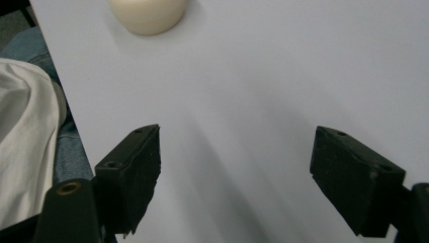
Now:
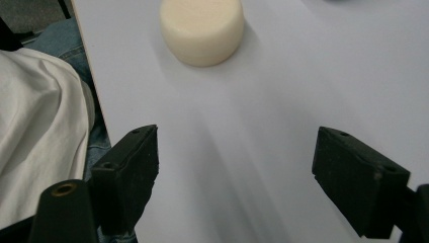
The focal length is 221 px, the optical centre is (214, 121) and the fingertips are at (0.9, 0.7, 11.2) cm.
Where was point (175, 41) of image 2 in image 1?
[121, 8]
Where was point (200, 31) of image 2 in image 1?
out of view
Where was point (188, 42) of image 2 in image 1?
[133, 7]
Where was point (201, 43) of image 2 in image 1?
[144, 7]
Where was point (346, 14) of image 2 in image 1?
out of view
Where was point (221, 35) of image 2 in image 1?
out of view
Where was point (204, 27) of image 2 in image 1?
out of view
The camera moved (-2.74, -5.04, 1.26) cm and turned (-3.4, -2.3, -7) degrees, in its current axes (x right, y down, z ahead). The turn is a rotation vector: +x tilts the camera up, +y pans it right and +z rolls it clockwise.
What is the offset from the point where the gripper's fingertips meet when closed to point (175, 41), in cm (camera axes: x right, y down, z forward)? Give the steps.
Match in image 1: (121, 8)
Lens distortion: small
With the camera's turn undone = (121, 8) rotated by (3.4, 2.3, 7) degrees = (144, -18)
Disparity in y = -18 − 41 = -59 px
Pixels from centre = -18 − 121 = -139 px
Depth = (focal length × move down − pixels from centre × move ahead) / disparity = (221 × (-5.04) − (-139) × 1.26) / (-59) = (-1113.84 − (-175.14)) / (-59) = -938.7 / (-59) = 15.9 cm
Right of the camera = (x − centre x) × depth / focal length = (175 − 214) × 15.9 / 221 = -2.8 cm
Down from the camera = (y − centre y) × depth / focal length = (41 − 121) × 15.9 / 221 = -5.8 cm
Offset = (right, down, depth) − fingertips = (-2.8, -5.8, 15.9) − (0.9, 0.7, 11.2) = (-3.7, -6.5, 4.7) cm
Would the fingertips close on that exact spot? no
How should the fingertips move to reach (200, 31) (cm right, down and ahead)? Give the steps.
Match in image 1: out of view, so can't triangulate
Depth ≈ 15.1 cm
Right of the camera = (x − centre x) × depth / focal length = (200 − 214) × 15.1 / 221 = -1.0 cm
Down from the camera = (y − centre y) × depth / focal length = (31 − 121) × 15.1 / 221 = -6.1 cm
Offset = (right, down, depth) − fingertips = (-1.0, -6.1, 15.1) − (0.9, 0.7, 11.2) = (-1.9, -6.8, 3.9) cm
Would the fingertips close on that exact spot? no
